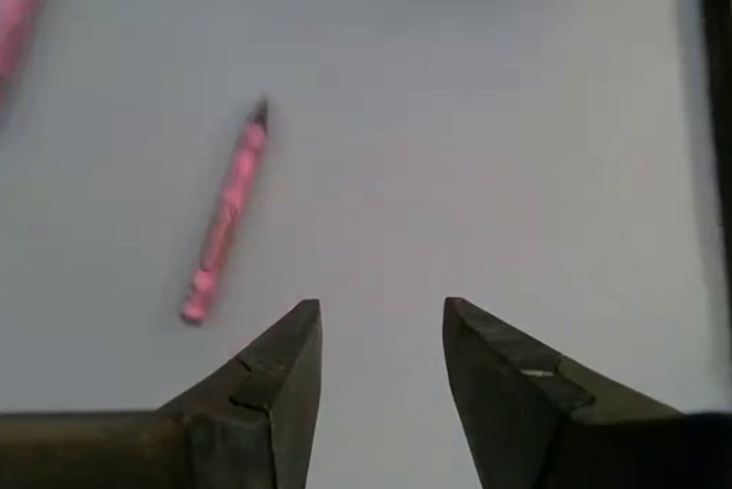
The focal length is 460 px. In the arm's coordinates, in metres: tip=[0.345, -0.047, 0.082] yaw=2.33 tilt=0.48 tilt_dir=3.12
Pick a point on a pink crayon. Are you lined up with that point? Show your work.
Pink crayon: at (251, 146)
Spot straight below the gripper: (294, 291)
Error right in the picture ~ -0.018 m
Error up in the picture ~ 0.058 m
Picture right, in the arm's axes = (cos(yaw), sin(yaw)) = (cos(2.33), sin(2.33)) = (-0.688, 0.725)
Picture up, in the arm's axes = (-sin(yaw), cos(yaw)) = (-0.725, -0.688)
Move = error right * picture right + error up * picture up = -0.018 * (-0.688, 0.725) + 0.058 * (-0.725, -0.688) = (-0.030, -0.053) m
New position = tip + move = (0.345, -0.047) + (-0.030, -0.053) = (0.315, -0.100) m
Distance to move = sqrt((-0.030)**2 + (-0.053)**2) = 0.061 m
Lined up (within 0.02 m)? 0.061 >= 0.02, so no
